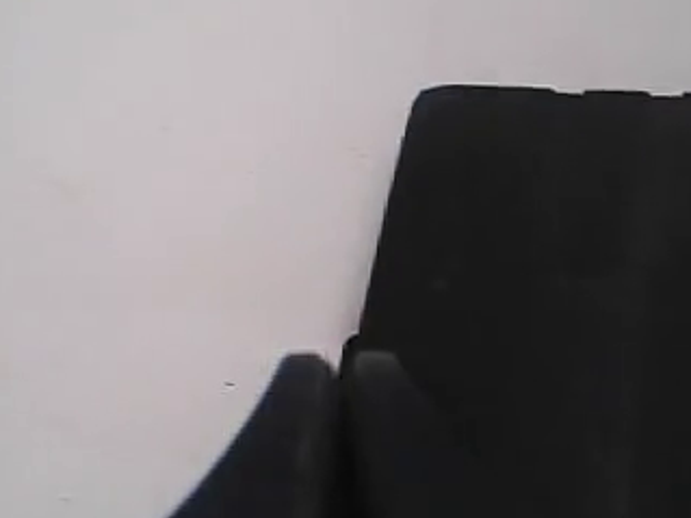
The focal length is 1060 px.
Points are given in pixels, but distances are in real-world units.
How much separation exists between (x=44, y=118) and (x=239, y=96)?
0.117 metres

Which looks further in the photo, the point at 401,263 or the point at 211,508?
the point at 401,263

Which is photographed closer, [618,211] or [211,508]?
[211,508]

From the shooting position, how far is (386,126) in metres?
0.528

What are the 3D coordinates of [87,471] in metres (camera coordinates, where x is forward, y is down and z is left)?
(0.494, 0.097, 0.118)

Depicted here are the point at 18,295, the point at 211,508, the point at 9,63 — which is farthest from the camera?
the point at 9,63

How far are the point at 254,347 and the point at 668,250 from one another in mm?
193

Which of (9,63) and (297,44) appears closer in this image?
(297,44)

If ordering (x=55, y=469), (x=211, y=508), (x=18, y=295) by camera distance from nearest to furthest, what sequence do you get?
1. (x=211, y=508)
2. (x=55, y=469)
3. (x=18, y=295)

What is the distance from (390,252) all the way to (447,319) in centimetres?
4.0

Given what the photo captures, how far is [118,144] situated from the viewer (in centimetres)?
57.0

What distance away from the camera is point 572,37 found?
1.708 ft

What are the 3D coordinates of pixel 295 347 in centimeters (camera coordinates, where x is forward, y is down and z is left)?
(49.2, 4.1, 2.3)

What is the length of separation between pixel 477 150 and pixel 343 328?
105 millimetres

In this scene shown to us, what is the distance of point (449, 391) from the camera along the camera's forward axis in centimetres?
40.4

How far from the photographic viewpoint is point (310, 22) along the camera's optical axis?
22.37 inches

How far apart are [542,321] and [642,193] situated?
6.5cm

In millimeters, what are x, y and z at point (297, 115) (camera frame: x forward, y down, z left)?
(546, -74, 25)

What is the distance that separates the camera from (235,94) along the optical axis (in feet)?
1.844

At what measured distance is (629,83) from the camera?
502 mm

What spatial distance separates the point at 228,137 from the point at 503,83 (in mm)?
144

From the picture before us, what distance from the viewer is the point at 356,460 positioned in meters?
0.095

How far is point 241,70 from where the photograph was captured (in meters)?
0.568
